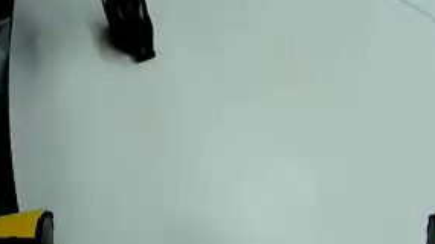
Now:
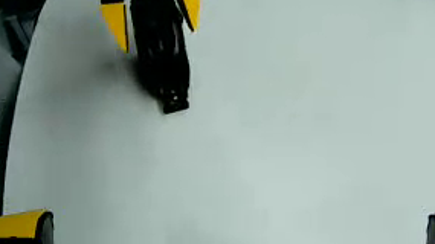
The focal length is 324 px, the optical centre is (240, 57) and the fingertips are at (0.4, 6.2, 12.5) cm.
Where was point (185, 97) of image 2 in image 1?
[152, 48]
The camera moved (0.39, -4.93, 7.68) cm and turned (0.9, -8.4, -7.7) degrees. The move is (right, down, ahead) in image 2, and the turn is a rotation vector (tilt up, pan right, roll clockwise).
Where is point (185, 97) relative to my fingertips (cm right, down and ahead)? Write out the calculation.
In image 1: (152, 48)
Lens distortion: small
With the camera's turn undone = (152, 48) rotated by (-0.9, 8.4, 7.7) degrees = (203, 45)
Parallax in y = 45 - 97 = -52 px
Pixels from centre = 45 - 57 = -12 px
Depth = (focal length × move down - pixels from centre × move ahead) / parallax = (324 × (-4.93) - (-12) × 7.68) / (-52) = (-1597.32 - (-92.16)) / (-52) = -1505.16 / (-52) = 28.9 cm
Right of the camera = (x - centre x) × depth / focal length = (185 - 240) × 28.9 / 324 = -4.9 cm
Down from the camera = (y - centre y) × depth / focal length = (97 - 57) × 28.9 / 324 = 3.6 cm
From the fingertips = (right, down, depth) - fingertips = (-4.9, 3.6, 28.9) - (0.4, 6.2, 12.5) = (-5.3, -2.6, 16.4) cm
Between the fingers? no
